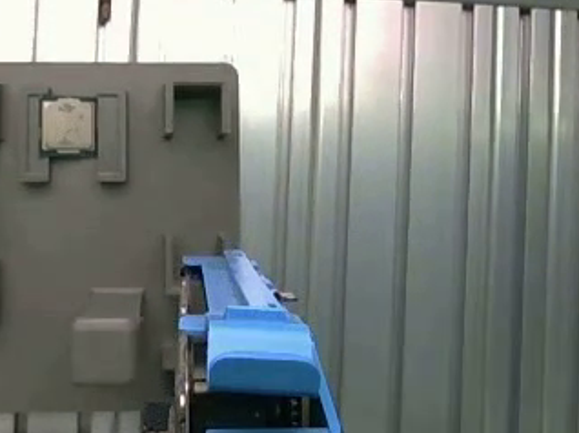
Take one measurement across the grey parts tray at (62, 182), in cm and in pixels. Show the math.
Actual size ≈ 21.4 cm
Edges: (67, 64), (67, 410)
Apparent size = 410 − 64 = 346 px
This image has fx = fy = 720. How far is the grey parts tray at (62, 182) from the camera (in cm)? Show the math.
Distance = focal length × actual size / apparent size = 720 × 21.4 / 346 = 44.5 cm
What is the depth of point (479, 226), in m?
0.47
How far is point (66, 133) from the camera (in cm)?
43.9
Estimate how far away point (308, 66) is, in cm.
46.6
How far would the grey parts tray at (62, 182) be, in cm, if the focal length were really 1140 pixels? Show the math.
Distance = focal length × actual size / apparent size = 1140 × 21.4 / 346 = 70.5 cm
